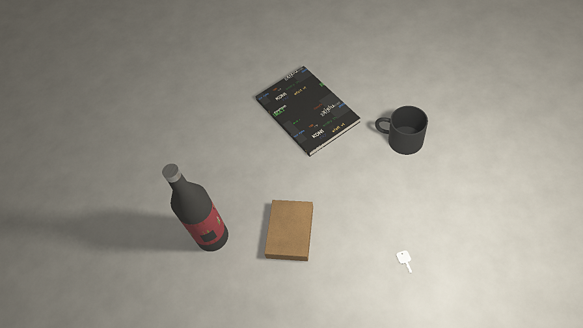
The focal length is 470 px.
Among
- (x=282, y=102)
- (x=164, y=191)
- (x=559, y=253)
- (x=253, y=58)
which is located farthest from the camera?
(x=253, y=58)

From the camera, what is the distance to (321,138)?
3.913 feet

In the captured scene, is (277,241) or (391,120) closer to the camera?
(277,241)

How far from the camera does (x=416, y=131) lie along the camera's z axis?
3.893ft

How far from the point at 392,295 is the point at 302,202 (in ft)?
0.935

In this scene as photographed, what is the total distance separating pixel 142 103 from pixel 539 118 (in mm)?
1059

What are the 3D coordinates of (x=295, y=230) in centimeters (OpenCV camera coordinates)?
(0.8, 14.9, 105.4)

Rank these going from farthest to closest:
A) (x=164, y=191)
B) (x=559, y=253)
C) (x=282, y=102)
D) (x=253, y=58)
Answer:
(x=253, y=58), (x=282, y=102), (x=164, y=191), (x=559, y=253)

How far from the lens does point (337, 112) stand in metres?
1.230

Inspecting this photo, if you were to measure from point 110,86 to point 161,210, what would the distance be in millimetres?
476

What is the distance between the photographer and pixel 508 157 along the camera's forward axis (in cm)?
112.3

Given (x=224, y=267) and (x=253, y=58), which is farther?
(x=253, y=58)

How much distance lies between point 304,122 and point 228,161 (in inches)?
8.66

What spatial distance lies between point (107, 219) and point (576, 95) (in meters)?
1.217

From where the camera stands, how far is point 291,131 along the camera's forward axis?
1.215 m

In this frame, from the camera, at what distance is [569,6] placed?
1.359 m

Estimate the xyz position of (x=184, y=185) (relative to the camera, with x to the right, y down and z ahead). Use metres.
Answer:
(-0.200, 0.040, 0.880)

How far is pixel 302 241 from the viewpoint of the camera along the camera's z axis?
103.8cm

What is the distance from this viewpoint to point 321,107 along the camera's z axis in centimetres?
124.4

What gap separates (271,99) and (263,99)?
0.070 ft

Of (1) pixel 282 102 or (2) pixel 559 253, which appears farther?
(1) pixel 282 102

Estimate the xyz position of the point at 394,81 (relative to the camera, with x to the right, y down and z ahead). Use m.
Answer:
(0.282, -0.225, 1.285)

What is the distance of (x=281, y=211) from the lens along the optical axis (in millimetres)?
1083
